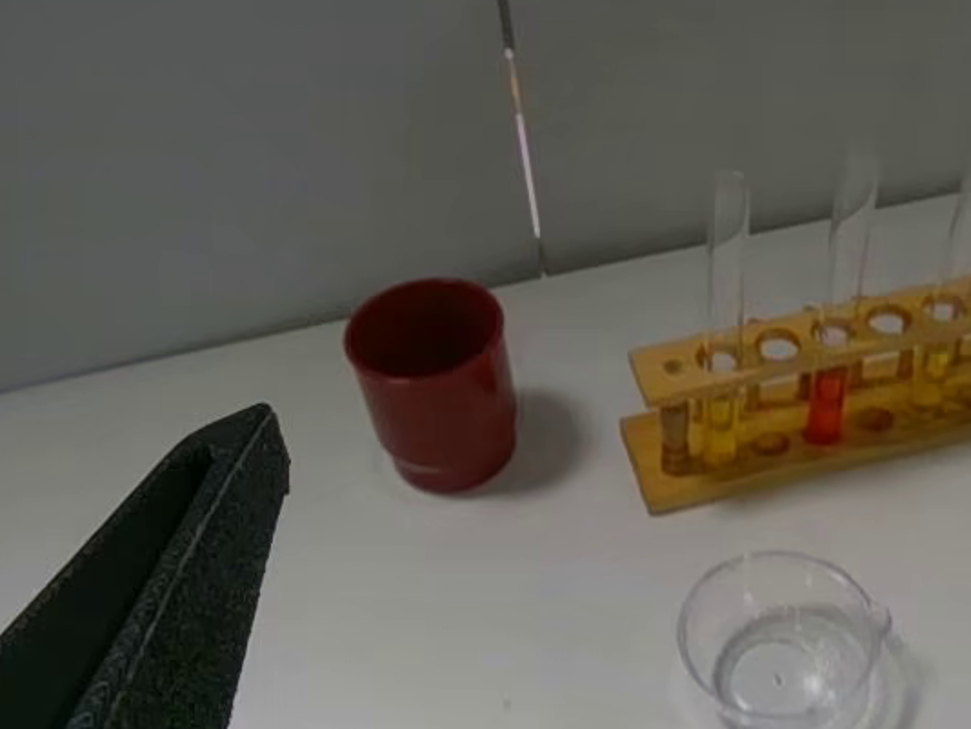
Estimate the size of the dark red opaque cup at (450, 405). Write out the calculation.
Real size: about 11.1 cm
Edge pixels: (405, 282), (479, 482)
Size in the image = sqrt((479 - 405)^2 + (482 - 282)^2) = 213 px
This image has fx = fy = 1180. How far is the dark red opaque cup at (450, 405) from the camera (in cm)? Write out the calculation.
Depth = focal length * real size / size in the image = 1180 * 11.1 / 213 = 61.5 cm
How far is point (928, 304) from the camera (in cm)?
57.9
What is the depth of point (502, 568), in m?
0.593
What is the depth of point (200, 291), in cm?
71.3
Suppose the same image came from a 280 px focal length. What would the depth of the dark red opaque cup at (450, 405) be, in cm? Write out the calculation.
Depth = focal length * real size / size in the image = 280 * 11.1 / 213 = 14.6 cm
